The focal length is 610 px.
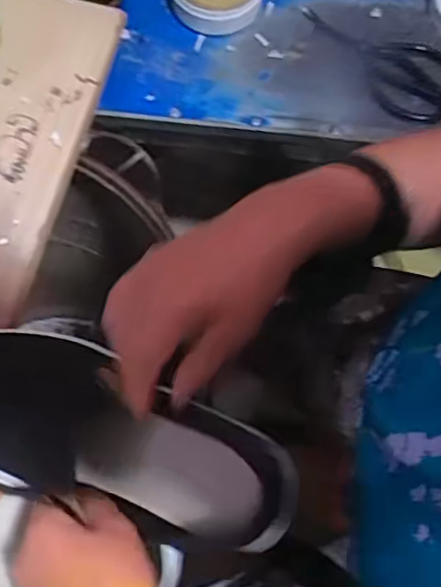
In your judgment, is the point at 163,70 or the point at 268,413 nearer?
the point at 268,413

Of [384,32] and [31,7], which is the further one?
[384,32]

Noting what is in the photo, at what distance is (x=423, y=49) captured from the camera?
676mm

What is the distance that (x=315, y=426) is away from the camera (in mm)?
589

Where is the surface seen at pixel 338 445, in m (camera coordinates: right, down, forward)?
(0.110, 0.142, 0.581)

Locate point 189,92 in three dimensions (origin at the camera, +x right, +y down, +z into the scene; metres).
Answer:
(-0.034, -0.218, 0.649)

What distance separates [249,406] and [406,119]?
0.341m

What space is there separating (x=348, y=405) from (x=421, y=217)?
0.231m

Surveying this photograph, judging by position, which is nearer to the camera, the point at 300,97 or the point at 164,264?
the point at 164,264

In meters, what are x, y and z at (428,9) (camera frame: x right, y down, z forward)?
(0.238, -0.327, 0.698)

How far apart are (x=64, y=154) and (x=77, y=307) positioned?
59.3 cm

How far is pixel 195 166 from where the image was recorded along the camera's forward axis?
1124 millimetres

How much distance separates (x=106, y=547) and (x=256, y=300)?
15.6cm

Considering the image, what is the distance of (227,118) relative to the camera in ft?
2.099

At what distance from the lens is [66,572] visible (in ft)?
1.044

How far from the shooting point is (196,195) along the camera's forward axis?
1.199m

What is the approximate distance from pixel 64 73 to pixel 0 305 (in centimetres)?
24.7

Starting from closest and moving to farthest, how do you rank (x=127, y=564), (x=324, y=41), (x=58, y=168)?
(x=127, y=564), (x=58, y=168), (x=324, y=41)

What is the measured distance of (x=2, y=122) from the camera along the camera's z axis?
570 millimetres

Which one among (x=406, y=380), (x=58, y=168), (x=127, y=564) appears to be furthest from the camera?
(x=58, y=168)

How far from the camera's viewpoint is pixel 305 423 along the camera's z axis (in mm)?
592

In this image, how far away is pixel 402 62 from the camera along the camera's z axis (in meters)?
0.673

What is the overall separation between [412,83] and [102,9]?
0.345 m
